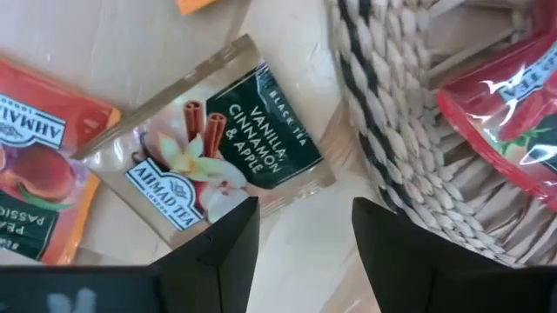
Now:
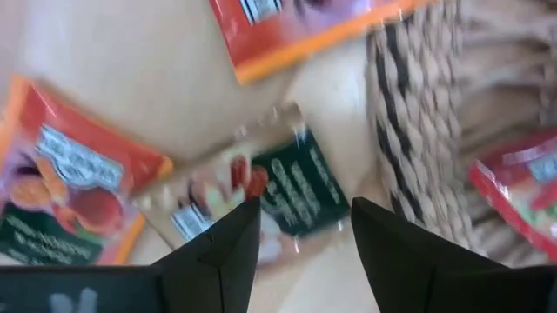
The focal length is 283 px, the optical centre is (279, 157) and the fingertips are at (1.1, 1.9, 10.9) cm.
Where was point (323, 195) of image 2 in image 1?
[288, 139]
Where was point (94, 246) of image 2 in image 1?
[47, 212]
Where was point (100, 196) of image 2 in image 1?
[44, 156]
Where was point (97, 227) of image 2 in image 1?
[47, 191]
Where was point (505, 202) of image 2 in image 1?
[476, 133]
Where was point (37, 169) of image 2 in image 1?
out of view
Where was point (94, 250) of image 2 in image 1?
[48, 217]
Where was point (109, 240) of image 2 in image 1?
[63, 205]
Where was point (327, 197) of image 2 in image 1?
[293, 142]
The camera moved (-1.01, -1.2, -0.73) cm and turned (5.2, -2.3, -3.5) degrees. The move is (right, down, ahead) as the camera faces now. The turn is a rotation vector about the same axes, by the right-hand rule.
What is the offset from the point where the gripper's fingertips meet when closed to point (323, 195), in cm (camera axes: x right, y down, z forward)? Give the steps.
Match in image 1: (288, 139)
Lens distortion: small
Without the rotation = (288, 139) rotated by (-5.2, 2.3, 3.5) degrees = (300, 166)
Shift in y = 166 − 195 = -29 px
Pixels from centre = 166 − 157 = 9 px
Depth = (focal length × move down − pixels from centre × move ahead) / shift = (283 × (-1.2) − 9 × (-0.73)) / (-29) = (-339.6 − (-6.57)) / (-29) = -333.03 / (-29) = 11.5 cm
Right of the camera = (x − centre x) × depth / focal length = (323 − 279) × 11.5 / 283 = 1.8 cm
Down from the camera = (y − centre y) × depth / focal length = (195 − 157) × 11.5 / 283 = 1.5 cm
Offset = (right, down, depth) − fingertips = (1.8, 1.5, 11.5) − (1.1, 1.9, 10.9) = (0.7, -0.4, 0.6) cm
Between the fingers? maybe
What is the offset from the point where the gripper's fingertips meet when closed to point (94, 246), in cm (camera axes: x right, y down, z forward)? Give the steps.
Match in image 1: (47, 212)
Lens distortion: small
Without the rotation = (47, 212) rotated by (-5.2, 2.3, 3.5) degrees = (58, 223)
Shift in x = 58 − 94 = -36 px
Pixels from centre = 58 − 279 = -221 px
Depth = (focal length × move right − pixels from centre × move ahead) / shift = (283 × (-1.01) − (-221) × (-0.73)) / (-36) = (-285.83 − 161.33) / (-36) = -447.16 / (-36) = 12.4 cm
Right of the camera = (x − centre x) × depth / focal length = (94 − 279) × 12.4 / 283 = -8.1 cm
Down from the camera = (y − centre y) × depth / focal length = (246 − 157) × 12.4 / 283 = 3.9 cm
Offset = (right, down, depth) − fingertips = (-8.1, 3.9, 12.4) − (1.1, 1.9, 10.9) = (-9.2, 2.0, 1.5) cm
Between the fingers? no
